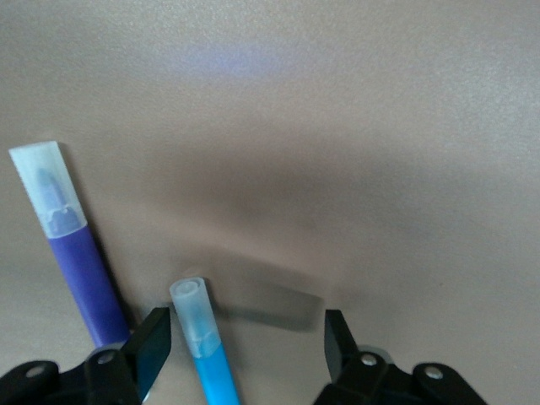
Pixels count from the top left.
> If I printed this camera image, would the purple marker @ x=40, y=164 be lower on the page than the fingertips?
no
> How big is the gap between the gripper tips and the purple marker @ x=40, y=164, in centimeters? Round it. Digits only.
11
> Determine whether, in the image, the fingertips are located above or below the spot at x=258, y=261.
below
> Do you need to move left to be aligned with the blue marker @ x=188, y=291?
yes
